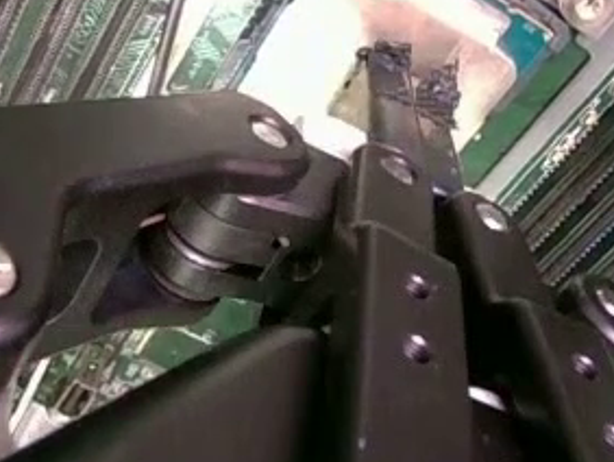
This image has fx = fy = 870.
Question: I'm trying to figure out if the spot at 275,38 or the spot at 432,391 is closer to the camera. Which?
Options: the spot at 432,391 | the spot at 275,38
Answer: the spot at 432,391

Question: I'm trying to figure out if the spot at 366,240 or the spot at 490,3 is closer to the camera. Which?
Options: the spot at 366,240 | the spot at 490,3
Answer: the spot at 366,240

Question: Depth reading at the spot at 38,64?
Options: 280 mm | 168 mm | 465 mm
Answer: 168 mm

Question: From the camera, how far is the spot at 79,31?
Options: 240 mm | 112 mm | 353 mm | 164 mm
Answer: 164 mm

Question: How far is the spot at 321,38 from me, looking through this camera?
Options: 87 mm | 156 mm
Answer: 156 mm

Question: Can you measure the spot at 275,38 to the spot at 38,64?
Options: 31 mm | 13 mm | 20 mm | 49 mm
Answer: 49 mm

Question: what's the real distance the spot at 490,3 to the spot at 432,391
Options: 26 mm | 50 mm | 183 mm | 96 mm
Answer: 96 mm

